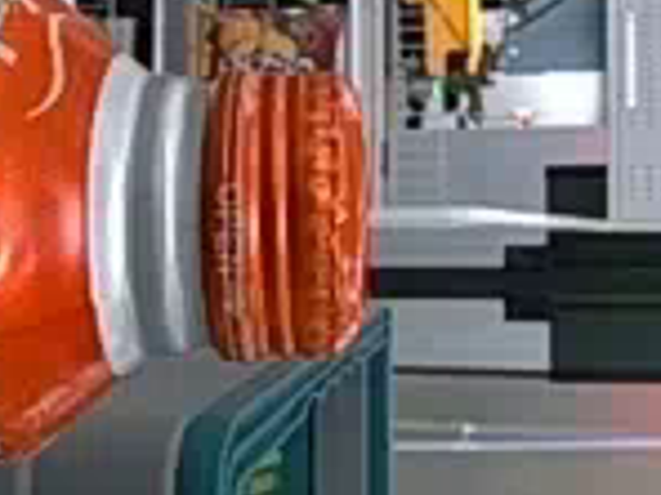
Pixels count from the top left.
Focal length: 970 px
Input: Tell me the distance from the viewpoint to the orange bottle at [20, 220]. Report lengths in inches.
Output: 4.5 in.
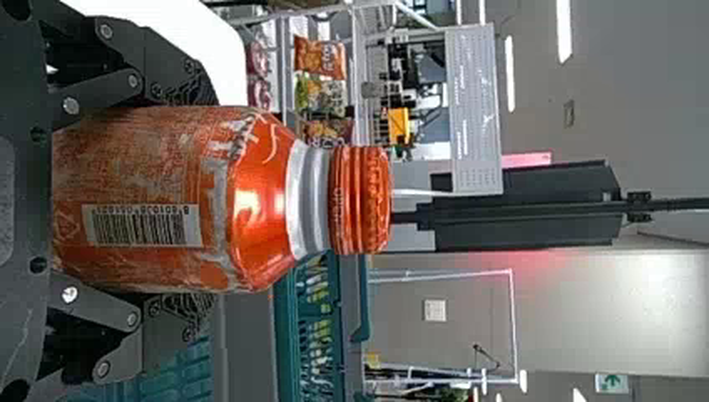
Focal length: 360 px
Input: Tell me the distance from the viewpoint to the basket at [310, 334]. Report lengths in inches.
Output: 21.2 in.
